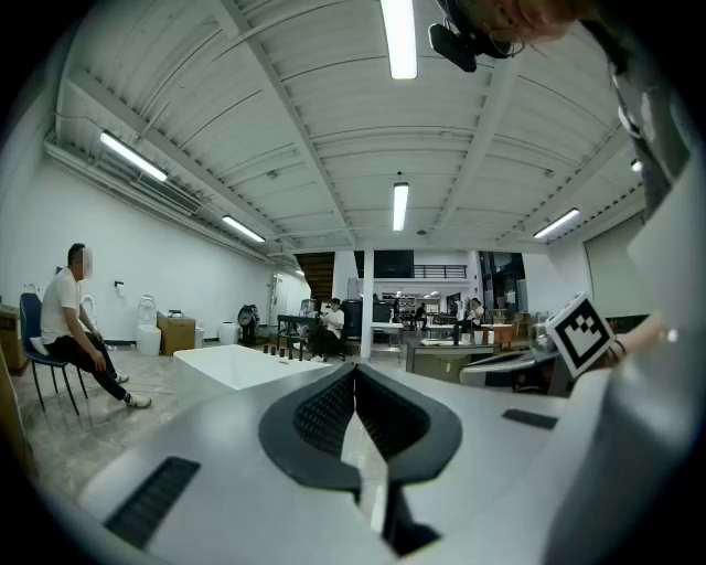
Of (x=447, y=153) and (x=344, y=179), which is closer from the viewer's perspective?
(x=447, y=153)

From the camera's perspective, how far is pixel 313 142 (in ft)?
5.37

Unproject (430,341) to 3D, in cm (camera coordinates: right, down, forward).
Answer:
(75.1, 57.3, 147.8)

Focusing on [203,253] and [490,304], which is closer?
[203,253]

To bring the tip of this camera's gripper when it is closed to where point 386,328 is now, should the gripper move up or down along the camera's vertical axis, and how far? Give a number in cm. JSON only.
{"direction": "down", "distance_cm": 99.9}

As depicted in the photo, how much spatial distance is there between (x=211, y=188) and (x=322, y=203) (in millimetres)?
1933

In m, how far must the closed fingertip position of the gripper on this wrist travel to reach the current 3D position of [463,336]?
1.71

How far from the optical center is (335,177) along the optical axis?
88.24 inches

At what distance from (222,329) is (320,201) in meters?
3.96

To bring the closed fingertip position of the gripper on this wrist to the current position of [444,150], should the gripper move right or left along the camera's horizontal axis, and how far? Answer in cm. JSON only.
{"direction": "right", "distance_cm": 110.9}

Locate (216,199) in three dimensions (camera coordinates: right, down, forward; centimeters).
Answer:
(-263.8, -161.4, 250.5)

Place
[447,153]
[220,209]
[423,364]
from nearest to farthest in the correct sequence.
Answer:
[423,364] → [447,153] → [220,209]

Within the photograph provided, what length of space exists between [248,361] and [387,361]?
285.1 centimetres

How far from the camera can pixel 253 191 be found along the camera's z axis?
2.46 metres

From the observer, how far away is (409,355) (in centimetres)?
161.1

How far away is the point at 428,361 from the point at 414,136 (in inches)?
94.03

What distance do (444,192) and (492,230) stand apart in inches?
81.89

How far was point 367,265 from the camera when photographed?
4.17 m

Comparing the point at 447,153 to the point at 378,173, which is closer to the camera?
the point at 447,153

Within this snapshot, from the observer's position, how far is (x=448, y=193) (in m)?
2.37

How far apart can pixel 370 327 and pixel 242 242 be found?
4.28 meters

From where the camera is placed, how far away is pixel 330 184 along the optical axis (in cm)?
232.7

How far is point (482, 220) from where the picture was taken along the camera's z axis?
2.95m

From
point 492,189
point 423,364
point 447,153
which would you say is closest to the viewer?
point 423,364

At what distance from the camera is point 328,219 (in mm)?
3453

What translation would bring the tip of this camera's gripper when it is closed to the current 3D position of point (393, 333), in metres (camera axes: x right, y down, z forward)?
(0.992, 1.230, 3.874)

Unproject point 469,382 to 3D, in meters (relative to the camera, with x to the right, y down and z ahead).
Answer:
(0.151, 0.130, 0.171)
